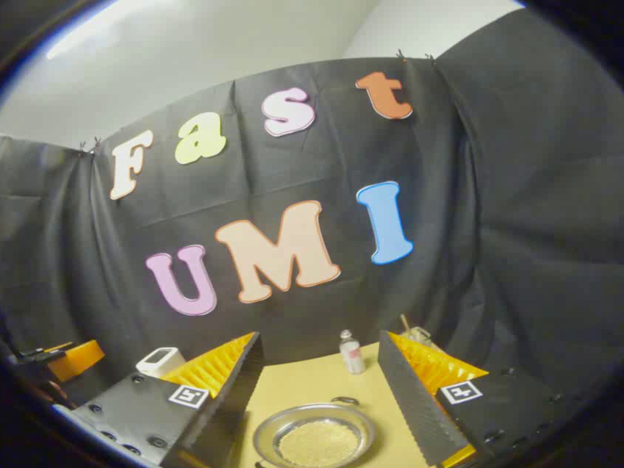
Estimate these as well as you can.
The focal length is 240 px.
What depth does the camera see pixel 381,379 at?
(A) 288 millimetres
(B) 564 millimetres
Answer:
(B)
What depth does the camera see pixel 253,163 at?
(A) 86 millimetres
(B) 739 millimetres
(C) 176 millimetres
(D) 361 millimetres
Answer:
(B)
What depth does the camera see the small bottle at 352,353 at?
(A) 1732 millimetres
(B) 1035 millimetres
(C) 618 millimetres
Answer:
(C)
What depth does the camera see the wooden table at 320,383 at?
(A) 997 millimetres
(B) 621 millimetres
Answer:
(B)
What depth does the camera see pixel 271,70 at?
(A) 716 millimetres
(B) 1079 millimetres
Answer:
(A)
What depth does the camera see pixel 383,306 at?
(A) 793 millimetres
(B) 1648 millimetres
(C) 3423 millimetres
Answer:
(A)
